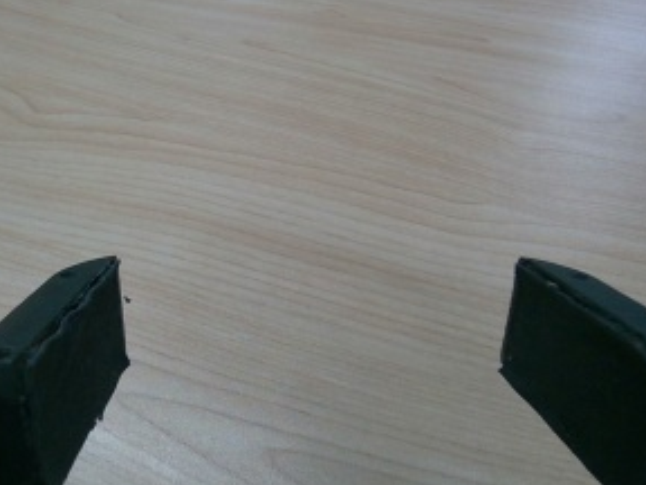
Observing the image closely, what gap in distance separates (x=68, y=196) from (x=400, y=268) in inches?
5.53

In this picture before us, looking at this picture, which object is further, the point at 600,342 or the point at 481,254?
the point at 481,254

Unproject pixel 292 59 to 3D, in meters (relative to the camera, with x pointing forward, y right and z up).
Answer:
(0.284, -0.018, 0.106)

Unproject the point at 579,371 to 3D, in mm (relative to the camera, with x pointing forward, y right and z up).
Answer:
(81, 40, -21)

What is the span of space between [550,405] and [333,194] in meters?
0.138

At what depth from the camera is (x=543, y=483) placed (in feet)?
0.466

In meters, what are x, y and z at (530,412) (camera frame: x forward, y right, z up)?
(0.156, 0.063, -0.052)

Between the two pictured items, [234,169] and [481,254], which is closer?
[481,254]

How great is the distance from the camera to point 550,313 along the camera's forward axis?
0.286 feet

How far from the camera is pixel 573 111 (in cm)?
26.9

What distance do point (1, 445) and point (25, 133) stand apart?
0.207 m

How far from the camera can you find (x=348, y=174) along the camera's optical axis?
22.2 centimetres

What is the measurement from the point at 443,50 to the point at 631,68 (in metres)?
0.107

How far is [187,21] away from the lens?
30.6cm

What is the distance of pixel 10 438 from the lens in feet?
0.201

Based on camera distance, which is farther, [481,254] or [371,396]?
[481,254]

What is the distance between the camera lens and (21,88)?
0.246 metres

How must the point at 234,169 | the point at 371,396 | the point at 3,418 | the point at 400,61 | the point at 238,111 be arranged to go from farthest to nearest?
the point at 400,61 → the point at 238,111 → the point at 234,169 → the point at 371,396 → the point at 3,418

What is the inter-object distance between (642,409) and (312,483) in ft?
0.299

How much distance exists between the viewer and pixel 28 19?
29.6cm

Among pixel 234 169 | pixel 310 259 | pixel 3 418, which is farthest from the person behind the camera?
pixel 234 169

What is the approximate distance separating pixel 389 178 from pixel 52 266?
0.144m

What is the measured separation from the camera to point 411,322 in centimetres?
17.3
